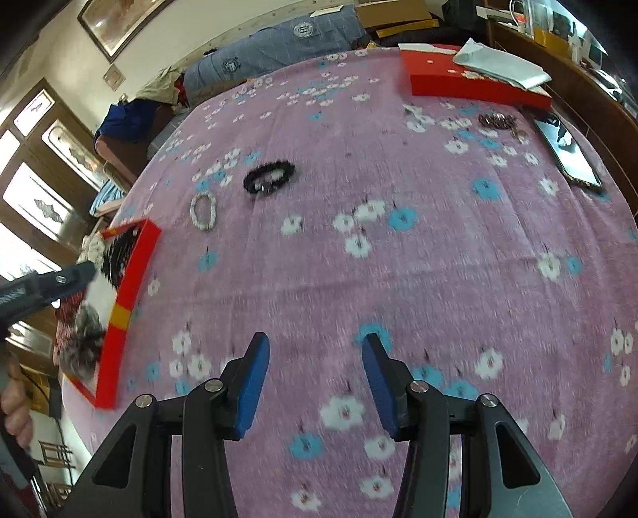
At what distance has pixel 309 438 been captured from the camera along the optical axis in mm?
136

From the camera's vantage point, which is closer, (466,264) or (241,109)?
(466,264)

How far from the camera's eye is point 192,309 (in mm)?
213

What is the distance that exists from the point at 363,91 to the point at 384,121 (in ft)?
0.370

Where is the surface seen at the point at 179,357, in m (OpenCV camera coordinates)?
(-0.127, 0.077, 0.195)

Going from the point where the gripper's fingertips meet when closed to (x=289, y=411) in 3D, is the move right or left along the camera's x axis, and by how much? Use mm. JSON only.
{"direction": "left", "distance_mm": 18}

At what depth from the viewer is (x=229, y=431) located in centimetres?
6.1

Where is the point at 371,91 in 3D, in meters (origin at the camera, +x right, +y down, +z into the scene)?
(0.085, -0.280, 0.290)

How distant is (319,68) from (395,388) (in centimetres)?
59.7

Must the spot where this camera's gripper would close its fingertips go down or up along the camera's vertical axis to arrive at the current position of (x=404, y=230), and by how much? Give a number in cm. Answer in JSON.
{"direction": "up", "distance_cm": 7.1}

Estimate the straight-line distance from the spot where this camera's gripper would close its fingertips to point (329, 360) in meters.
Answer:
0.034

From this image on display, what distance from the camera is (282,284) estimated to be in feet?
0.631

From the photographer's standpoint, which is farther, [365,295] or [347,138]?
[347,138]

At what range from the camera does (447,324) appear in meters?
0.141

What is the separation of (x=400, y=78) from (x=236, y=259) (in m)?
0.388

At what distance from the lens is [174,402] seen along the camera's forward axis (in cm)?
6.8

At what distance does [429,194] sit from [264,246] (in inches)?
6.01

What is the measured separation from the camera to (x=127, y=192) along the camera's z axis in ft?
4.936

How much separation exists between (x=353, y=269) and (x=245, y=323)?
9.4 centimetres

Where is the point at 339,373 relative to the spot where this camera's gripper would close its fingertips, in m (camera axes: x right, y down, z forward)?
(0.014, 0.027, 0.021)

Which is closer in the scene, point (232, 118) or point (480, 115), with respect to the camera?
point (480, 115)

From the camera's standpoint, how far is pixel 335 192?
0.715ft

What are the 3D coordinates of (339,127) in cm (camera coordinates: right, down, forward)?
(3.0, -18.3, 26.4)

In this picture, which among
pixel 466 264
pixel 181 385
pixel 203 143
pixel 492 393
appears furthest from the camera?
pixel 203 143

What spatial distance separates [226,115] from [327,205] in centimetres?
40.0

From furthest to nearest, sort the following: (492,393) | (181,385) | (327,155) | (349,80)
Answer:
(349,80) → (327,155) → (181,385) → (492,393)

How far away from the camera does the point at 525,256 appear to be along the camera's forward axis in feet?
0.447
